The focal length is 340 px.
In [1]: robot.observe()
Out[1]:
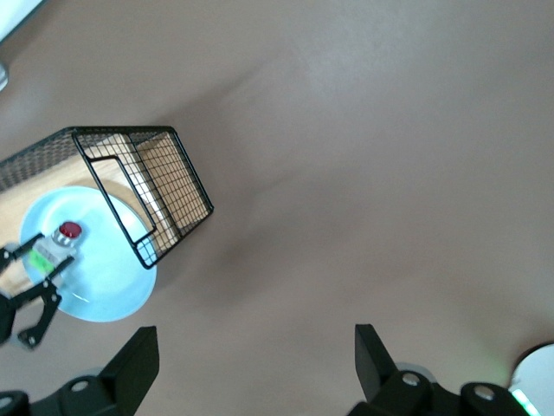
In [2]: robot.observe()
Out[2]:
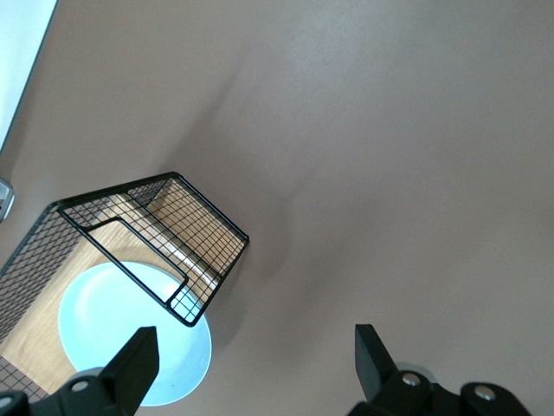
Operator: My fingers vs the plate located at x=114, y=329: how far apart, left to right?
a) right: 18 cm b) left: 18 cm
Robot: b)
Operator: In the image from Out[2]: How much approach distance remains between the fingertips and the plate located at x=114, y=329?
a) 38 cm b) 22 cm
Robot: b)
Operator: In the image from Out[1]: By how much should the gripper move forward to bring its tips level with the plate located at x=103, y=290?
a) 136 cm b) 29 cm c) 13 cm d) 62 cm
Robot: b)
